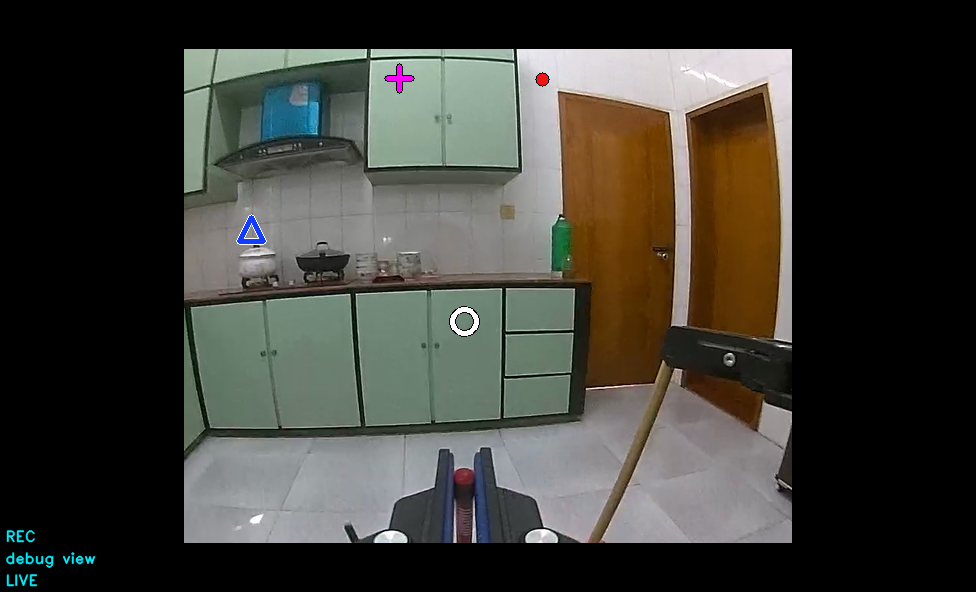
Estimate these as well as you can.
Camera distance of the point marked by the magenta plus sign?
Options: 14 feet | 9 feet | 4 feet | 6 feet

6 feet

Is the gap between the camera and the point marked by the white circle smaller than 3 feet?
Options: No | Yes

No

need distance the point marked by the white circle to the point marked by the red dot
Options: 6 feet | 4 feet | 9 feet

6 feet

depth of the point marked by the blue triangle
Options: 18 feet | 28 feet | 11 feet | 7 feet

7 feet

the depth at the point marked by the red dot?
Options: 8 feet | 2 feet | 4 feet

8 feet

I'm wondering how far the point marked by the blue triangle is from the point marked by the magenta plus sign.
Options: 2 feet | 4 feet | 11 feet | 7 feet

4 feet

